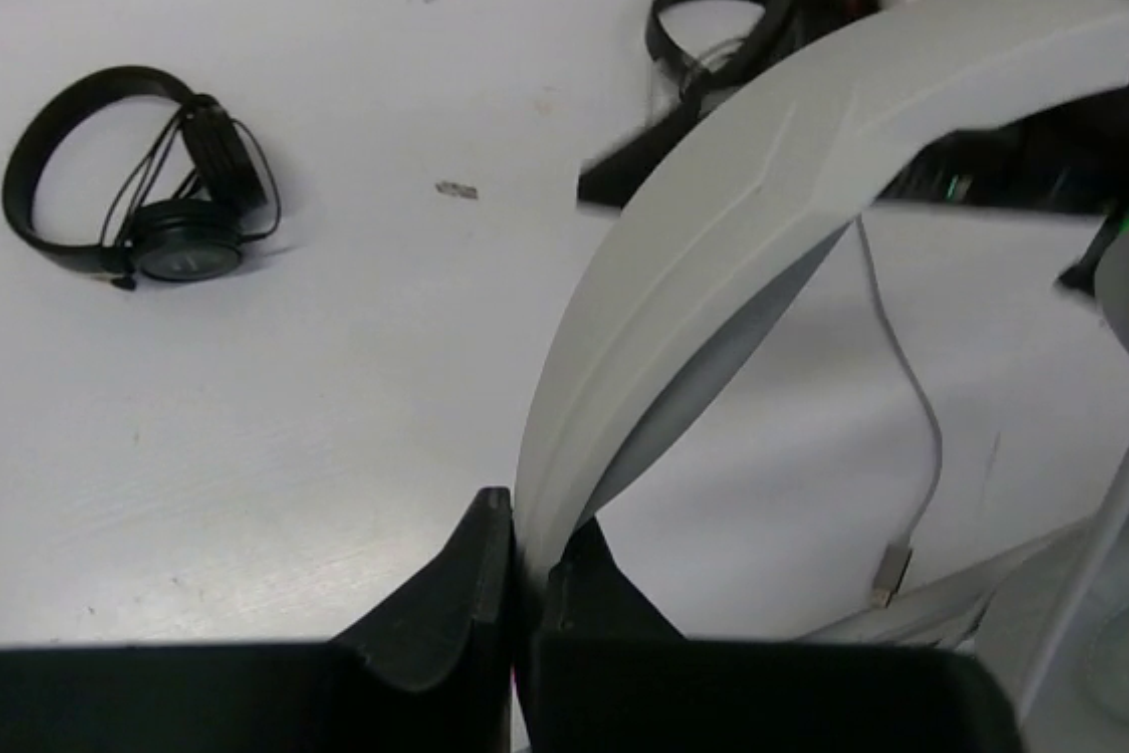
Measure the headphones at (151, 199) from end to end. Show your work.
True span ≈ 17.3 cm
Edge pixels: (47, 106), (232, 270)
Apparent span = √((232 - 47)² + (270 - 106)²) = 247 px
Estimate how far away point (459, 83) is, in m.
0.602
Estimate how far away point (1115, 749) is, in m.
0.168
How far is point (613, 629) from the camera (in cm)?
8.4
